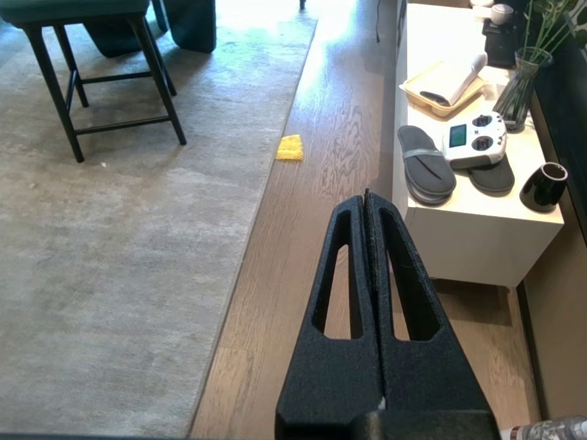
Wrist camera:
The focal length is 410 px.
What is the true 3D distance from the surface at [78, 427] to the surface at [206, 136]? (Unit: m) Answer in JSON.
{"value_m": 1.146}

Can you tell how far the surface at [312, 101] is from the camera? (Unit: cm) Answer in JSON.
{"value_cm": 195.9}

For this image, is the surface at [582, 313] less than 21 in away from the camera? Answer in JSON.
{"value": false}

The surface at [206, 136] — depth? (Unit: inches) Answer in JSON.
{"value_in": 70.4}

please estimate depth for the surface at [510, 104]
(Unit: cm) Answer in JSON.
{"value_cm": 116.3}

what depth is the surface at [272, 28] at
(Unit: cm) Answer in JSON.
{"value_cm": 240.8}

